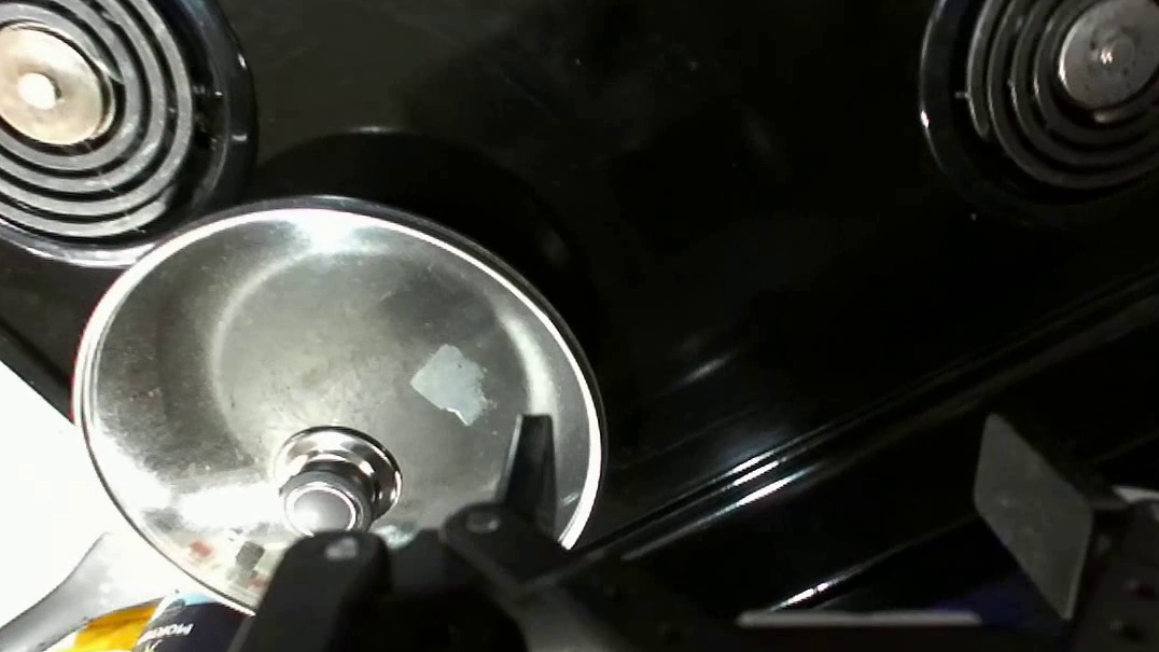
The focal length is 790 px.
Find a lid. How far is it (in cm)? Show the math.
Position in the image: (325, 350)
Opposite edges: (86, 439), (574, 343)
Size in pixels = sqrt((574 - 86)**2 + (439 - 343)**2) = 497 px
True size ~ 25.6 cm
Depth = focal length * true size / size in pixels = 790 * 25.6 / 497 = 40.7 cm
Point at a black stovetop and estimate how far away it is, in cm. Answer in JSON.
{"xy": [660, 133], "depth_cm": 42.6}
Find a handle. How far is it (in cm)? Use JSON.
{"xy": [96, 591], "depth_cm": 44.9}
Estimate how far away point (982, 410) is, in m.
0.50
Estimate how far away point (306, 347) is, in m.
0.44
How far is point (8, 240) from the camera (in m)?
0.43
